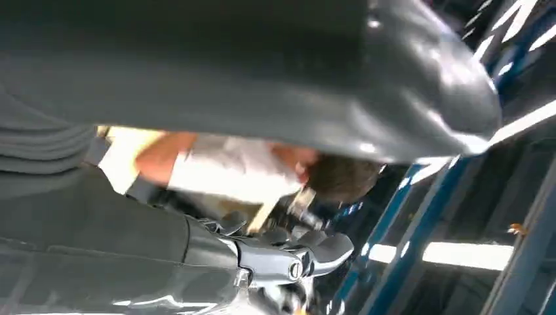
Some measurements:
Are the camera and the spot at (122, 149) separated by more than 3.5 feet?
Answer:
Nope.
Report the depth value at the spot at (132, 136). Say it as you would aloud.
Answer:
Two feet.
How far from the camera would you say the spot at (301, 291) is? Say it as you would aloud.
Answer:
Six feet.
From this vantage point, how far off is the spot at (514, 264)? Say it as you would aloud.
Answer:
Six feet.
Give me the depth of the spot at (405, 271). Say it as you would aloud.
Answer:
Twelve feet.
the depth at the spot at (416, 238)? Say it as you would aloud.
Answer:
Twelve feet.
